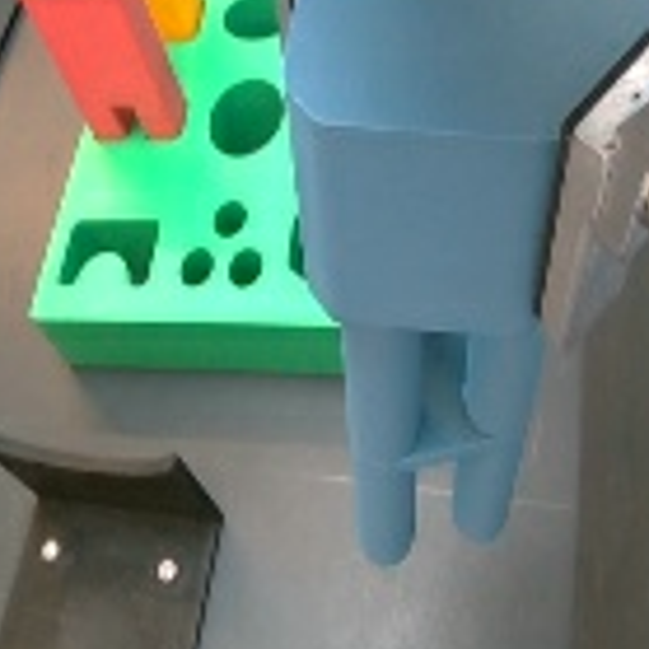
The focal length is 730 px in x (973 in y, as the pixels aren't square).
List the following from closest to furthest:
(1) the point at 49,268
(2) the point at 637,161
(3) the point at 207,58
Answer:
(2) the point at 637,161, (1) the point at 49,268, (3) the point at 207,58

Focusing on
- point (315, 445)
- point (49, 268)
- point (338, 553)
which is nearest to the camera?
point (338, 553)

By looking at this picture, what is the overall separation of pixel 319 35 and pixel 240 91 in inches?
16.07

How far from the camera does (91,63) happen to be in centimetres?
46.6

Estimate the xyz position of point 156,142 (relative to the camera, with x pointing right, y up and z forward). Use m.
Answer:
(-0.112, 0.093, 0.506)

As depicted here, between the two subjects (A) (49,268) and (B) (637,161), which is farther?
(A) (49,268)

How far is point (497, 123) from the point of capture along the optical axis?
10.9cm

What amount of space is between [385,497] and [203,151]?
323 millimetres

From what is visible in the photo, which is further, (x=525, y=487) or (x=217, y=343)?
(x=217, y=343)

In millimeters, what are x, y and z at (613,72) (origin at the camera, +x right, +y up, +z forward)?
(47, 31, 112)

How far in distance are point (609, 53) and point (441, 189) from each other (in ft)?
0.11

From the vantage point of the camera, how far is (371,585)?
1.356ft

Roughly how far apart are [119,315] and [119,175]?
85 millimetres

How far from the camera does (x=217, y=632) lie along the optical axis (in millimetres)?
423

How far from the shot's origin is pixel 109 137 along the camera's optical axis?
514mm

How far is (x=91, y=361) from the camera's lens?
1.655ft

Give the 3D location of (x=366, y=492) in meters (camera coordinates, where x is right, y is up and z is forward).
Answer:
(0.013, -0.037, 0.214)

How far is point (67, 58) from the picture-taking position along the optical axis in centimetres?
46.6

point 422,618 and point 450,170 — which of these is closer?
point 450,170

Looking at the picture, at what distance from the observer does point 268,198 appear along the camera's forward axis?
0.47 meters

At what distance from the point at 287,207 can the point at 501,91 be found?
1.163 feet

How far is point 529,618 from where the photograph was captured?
0.39 metres
